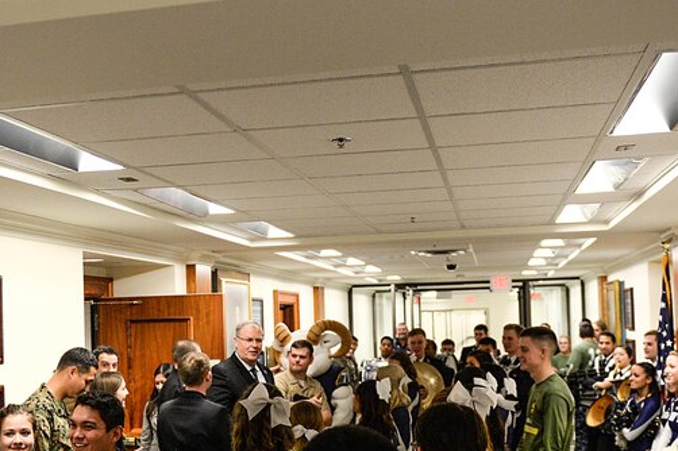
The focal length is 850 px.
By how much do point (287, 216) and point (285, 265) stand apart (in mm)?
5841

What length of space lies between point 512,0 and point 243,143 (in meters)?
2.19

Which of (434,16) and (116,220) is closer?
(434,16)

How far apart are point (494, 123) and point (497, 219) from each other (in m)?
4.38

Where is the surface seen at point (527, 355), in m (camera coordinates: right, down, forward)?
(1.01, 0.72, 4.74)

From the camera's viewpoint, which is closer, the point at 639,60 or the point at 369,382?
the point at 639,60

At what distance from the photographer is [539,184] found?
6.31 meters

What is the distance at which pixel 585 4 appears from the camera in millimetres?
2490

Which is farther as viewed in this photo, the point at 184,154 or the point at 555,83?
the point at 184,154

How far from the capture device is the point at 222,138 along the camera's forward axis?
4.24 meters

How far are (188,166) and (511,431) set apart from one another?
12.2 ft

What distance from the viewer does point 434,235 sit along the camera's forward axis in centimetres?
960

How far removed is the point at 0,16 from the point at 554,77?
82.8 inches

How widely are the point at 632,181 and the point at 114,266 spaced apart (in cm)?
523

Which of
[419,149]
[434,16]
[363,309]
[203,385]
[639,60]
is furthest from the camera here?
[363,309]

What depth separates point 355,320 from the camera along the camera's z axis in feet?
77.9

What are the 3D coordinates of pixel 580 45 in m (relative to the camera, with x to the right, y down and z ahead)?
(0.75, -0.56, 2.86)

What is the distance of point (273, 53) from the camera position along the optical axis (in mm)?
2760

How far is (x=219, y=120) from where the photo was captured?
3881mm

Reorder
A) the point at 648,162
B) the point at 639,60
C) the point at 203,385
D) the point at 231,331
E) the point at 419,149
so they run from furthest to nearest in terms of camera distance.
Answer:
the point at 231,331
the point at 648,162
the point at 419,149
the point at 203,385
the point at 639,60

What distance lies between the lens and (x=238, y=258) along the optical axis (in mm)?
10978

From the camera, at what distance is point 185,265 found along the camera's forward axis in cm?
976

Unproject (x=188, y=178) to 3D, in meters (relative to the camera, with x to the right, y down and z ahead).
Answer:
(-0.96, -0.29, 5.34)
